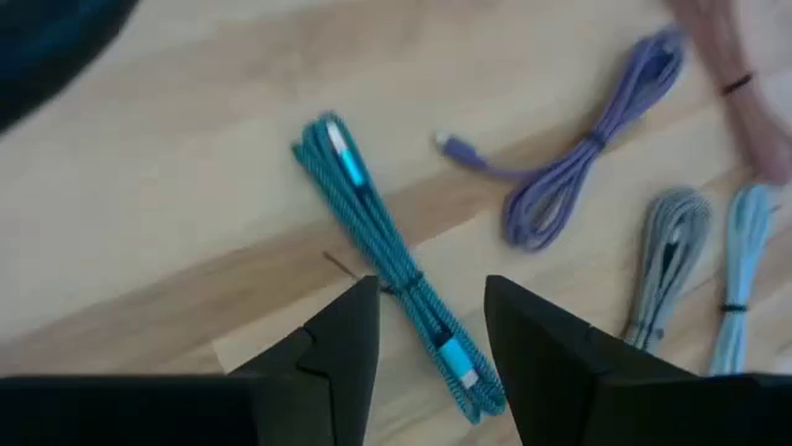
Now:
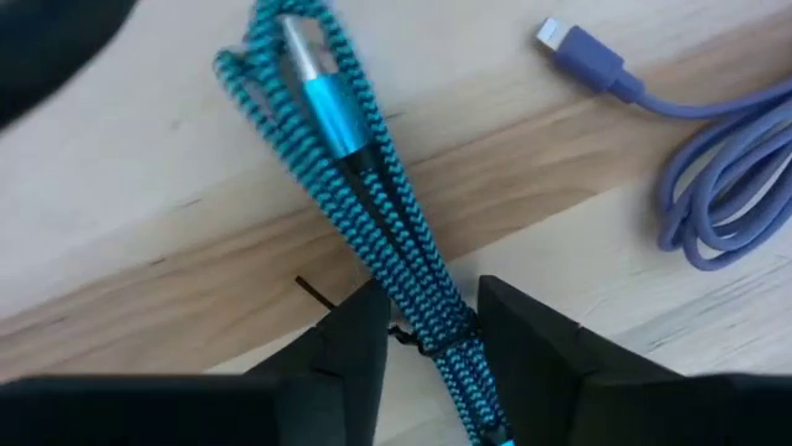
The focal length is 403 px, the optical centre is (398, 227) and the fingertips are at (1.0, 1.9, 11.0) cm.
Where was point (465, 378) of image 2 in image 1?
[421, 305]
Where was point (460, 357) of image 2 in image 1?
[417, 293]
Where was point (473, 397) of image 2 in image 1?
[427, 317]
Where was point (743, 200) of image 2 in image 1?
[544, 216]
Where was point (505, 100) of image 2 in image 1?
[421, 169]
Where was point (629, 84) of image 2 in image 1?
[481, 160]
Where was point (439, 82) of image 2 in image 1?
[389, 160]
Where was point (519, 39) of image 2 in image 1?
[426, 140]
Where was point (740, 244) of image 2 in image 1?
[547, 236]
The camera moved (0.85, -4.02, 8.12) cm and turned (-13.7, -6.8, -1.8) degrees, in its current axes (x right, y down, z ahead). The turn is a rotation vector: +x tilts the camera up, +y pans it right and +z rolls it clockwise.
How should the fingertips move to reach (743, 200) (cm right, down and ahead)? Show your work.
Match in image 1: (544, 216)
Lens distortion: small
Without the rotation = (544, 216) rotated by (13.7, 6.8, 1.8) degrees = (609, 120)
Shift in x = 609 - 743 = -134 px
Pixels from centre = 609 - 398 = 211 px
Depth = (focal length × move right - pixels from centre × move ahead) / shift = (403 × 0.85 - 211 × 8.12) / (-134) = (342.55 - 1713.32) / (-134) = -1370.77 / (-134) = 10.2 cm
Right of the camera ≈ 8.9 cm
Down from the camera ≈ -0.7 cm
From the fingertips = (right, down, depth) - fingertips = (8.9, -0.7, 10.2) - (1.0, 1.9, 11.0) = (7.9, -2.6, -0.8) cm
Between the fingers? no
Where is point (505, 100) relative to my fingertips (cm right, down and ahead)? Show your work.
Match in image 1: (421, 169)
Lens distortion: small
Without the rotation = (421, 169) rotated by (13.7, 6.8, 1.8) degrees = (477, 65)
Shift in y = 65 - 100 = -35 px
Pixels from centre = 65 - 227 = -162 px
Depth = (focal length × move down - pixels from centre × move ahead) / shift = (403 × (-4.02) - (-162) × 8.12) / (-35) = (-1620.06 - (-1315.44)) / (-35) = -304.62 / (-35) = 8.7 cm
Right of the camera = (x - centre x) × depth / focal length = (505 - 398) × 8.7 / 403 = 2.3 cm
Down from the camera = (y - centre y) × depth / focal length = (100 - 227) × 8.7 / 403 = -2.7 cm
From the fingertips = (right, down, depth) - fingertips = (2.3, -2.7, 8.7) - (1.0, 1.9, 11.0) = (1.3, -4.6, -2.3) cm
Between the fingers? no
